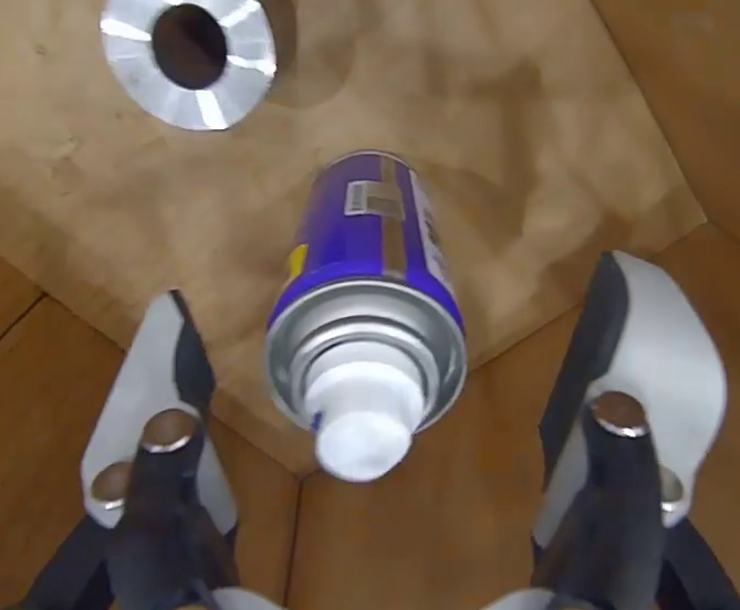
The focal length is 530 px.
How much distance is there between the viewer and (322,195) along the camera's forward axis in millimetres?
164

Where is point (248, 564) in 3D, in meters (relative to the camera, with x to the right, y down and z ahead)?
(-0.050, 0.106, 0.229)

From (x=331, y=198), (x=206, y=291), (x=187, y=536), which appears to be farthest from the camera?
(x=206, y=291)

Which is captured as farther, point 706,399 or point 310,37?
point 310,37

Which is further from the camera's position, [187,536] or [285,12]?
[285,12]

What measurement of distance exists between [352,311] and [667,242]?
154 millimetres

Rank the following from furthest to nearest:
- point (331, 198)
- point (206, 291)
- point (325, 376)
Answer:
point (206, 291)
point (331, 198)
point (325, 376)

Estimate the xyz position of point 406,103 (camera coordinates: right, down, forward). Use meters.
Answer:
(0.011, -0.067, 0.176)

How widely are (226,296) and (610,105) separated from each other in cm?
16.4

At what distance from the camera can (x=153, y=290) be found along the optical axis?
0.717 ft

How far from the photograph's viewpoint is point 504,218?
0.200 metres

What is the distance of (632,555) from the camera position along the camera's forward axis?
0.066 meters

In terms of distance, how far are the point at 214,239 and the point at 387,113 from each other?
8.2 centimetres

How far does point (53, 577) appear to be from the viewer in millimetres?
80

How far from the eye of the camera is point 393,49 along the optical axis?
0.166 meters

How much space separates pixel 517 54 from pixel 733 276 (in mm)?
106

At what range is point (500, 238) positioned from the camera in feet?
0.674

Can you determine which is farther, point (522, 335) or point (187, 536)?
point (522, 335)

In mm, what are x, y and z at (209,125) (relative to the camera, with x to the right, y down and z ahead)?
(-42, -45, 135)

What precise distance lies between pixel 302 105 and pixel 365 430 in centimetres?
11.9

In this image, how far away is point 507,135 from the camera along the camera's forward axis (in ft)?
0.597

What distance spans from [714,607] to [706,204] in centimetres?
15.8

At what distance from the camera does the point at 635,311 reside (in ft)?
0.283
